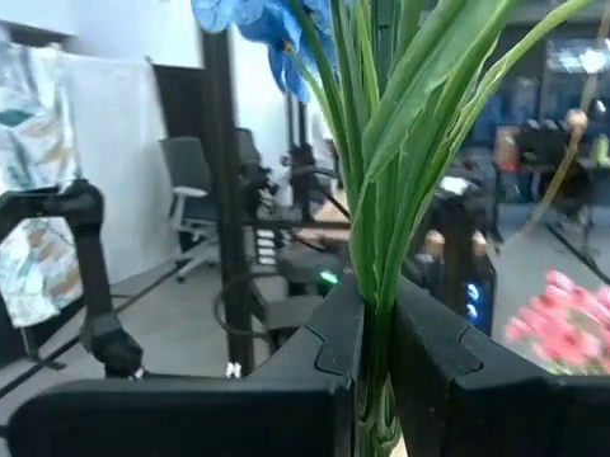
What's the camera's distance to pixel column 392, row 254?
3.6 inches.
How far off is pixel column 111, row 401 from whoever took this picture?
1.4 inches.
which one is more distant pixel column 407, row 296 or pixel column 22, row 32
Pixel column 22, row 32.
